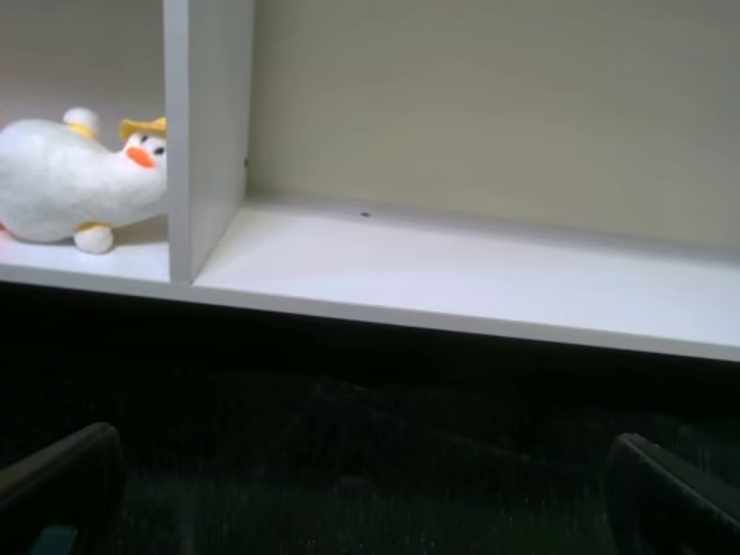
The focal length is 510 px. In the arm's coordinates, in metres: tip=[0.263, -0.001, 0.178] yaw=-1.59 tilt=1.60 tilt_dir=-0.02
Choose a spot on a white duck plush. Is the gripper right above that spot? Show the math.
White duck plush: pixel (67, 190)
Spot straight below the gripper: below the image
Error right in the image ≈ -0.177 m
Error up in the image ≈ 0.210 m
Image right, in the arm's axes = (cos(yaw), sin(yaw)) = (cos(-1.59), sin(-1.59)) = (-0.019, -1.000)
Image up, in the arm's axes = (-sin(yaw), cos(yaw)) = (1.000, -0.019)
Move = error right × image right + error up × image up = -0.177 × (-0.019, -1.000) + 0.210 × (1.000, -0.019) = (0.213, 0.173) m
Goal = tip + move = (0.263, -0.001) + (0.213, 0.173) = (0.476, 0.172) m
Length of the move = √(0.213² + 0.173²) = 0.274 m
Lined up (within 0.02 m)? 0.274 ≥ 0.02, so no
